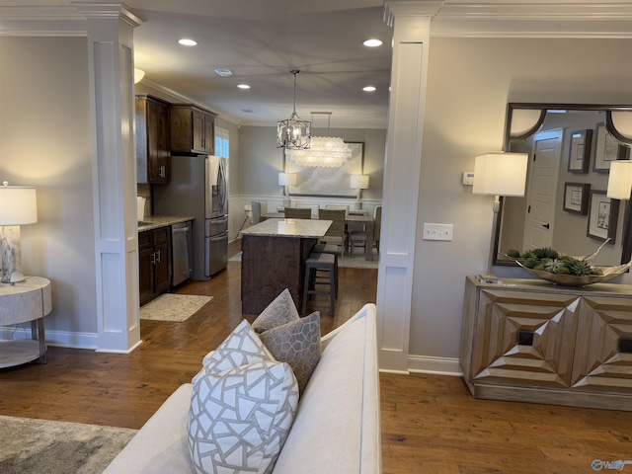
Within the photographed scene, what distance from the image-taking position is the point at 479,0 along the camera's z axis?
275cm

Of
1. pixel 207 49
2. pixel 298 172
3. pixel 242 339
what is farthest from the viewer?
pixel 298 172

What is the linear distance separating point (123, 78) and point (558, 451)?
3754 millimetres

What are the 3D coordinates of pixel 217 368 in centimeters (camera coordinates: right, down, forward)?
(-34, 46, 147)

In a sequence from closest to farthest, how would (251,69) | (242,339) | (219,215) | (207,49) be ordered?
1. (242,339)
2. (207,49)
3. (251,69)
4. (219,215)

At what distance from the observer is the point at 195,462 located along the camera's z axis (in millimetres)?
1325

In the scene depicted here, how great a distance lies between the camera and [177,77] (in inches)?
208

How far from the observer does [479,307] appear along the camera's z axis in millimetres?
2793

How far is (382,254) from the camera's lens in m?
3.10

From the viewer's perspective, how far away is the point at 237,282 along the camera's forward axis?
5.74 meters

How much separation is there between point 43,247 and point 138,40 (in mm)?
1986

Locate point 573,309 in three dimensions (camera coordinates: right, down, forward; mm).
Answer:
(1647, 465, 2709)

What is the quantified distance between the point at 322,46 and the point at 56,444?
11.7ft

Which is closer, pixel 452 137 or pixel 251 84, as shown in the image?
pixel 452 137

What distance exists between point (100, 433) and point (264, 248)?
2.43 meters

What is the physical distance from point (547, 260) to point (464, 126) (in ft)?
3.53

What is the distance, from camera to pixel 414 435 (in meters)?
2.45

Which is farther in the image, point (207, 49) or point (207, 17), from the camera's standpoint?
point (207, 49)

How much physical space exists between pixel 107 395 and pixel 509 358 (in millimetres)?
2642

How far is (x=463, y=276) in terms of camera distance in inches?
123

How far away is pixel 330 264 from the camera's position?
4.45 m

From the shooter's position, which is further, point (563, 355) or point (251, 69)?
point (251, 69)

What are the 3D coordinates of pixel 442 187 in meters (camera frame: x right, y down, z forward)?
(0.92, -0.36, 3.06)
